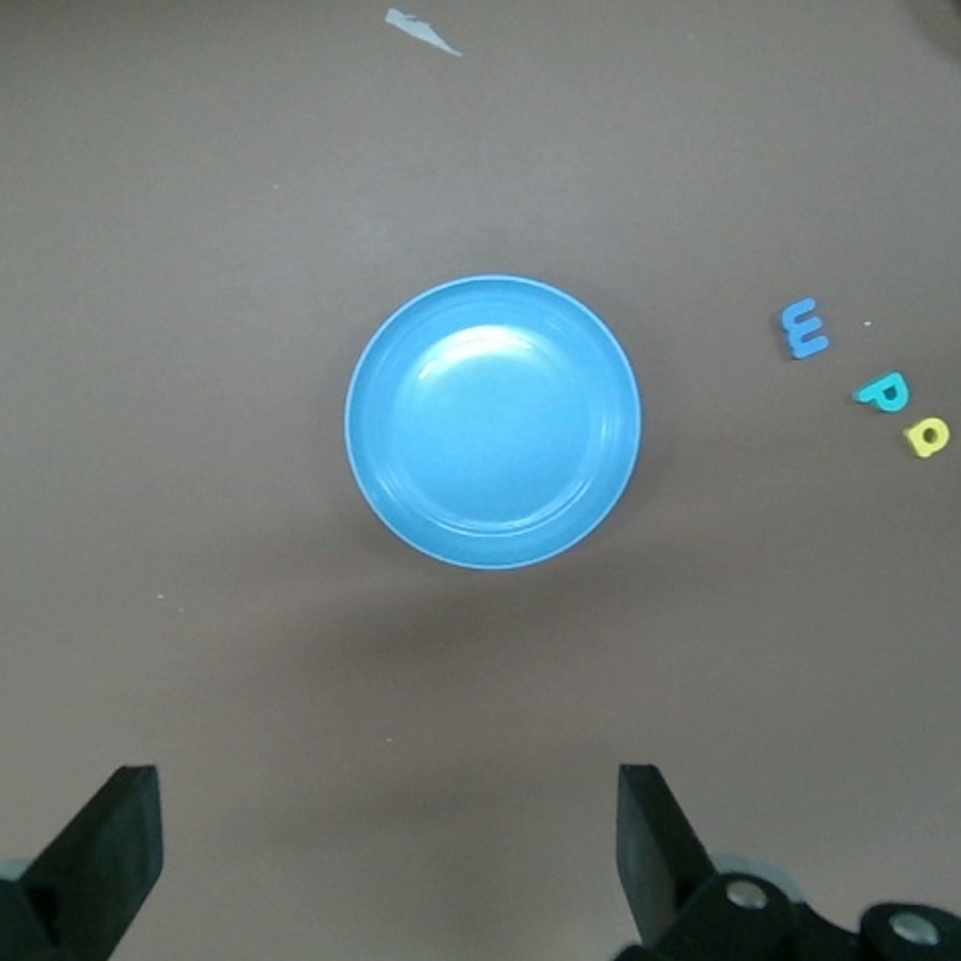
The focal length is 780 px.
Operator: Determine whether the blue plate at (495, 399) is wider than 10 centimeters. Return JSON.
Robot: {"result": true}
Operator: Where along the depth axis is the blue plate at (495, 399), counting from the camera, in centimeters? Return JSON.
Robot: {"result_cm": 53.5}
